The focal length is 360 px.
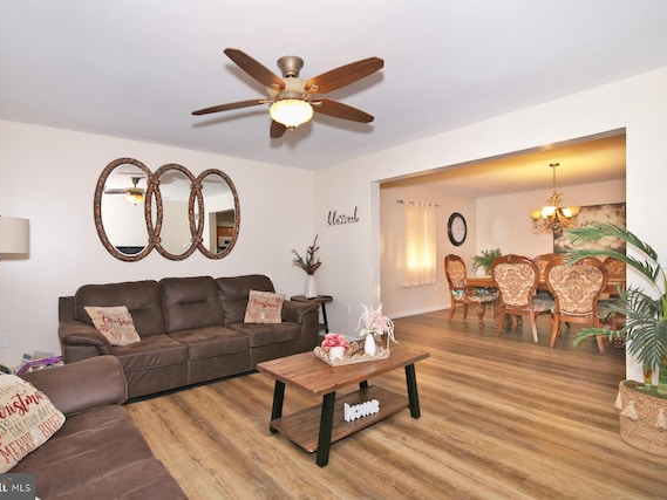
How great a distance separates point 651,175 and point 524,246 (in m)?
5.37

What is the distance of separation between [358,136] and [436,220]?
13.0ft

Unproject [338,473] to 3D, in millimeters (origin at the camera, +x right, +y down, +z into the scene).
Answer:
(25, 1252, 2024)

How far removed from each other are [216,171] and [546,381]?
4.32 m

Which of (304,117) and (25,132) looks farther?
(25,132)

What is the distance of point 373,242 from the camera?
4799mm

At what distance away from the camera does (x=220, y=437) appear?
242 cm

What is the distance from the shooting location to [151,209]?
13.6 ft

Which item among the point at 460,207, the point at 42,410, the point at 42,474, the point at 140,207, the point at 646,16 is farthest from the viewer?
the point at 460,207

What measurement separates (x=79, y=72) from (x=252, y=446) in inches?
110

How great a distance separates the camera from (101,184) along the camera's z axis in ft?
12.5

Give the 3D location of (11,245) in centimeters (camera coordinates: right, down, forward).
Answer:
(-253, -4, 281)

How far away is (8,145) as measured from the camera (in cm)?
335

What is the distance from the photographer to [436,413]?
2742 millimetres

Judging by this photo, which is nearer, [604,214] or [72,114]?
[72,114]

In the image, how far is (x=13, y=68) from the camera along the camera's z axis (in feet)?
7.93

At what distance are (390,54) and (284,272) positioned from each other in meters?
3.52

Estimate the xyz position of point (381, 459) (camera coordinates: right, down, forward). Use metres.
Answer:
(0.28, 1.25, 2.15)

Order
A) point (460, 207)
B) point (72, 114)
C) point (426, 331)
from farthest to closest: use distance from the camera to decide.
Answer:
point (460, 207) → point (426, 331) → point (72, 114)

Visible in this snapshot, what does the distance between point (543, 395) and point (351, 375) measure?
1.92m

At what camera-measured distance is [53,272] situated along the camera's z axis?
3.56 meters

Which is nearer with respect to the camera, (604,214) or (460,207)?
(604,214)

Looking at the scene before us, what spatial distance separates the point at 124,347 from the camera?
3123 mm
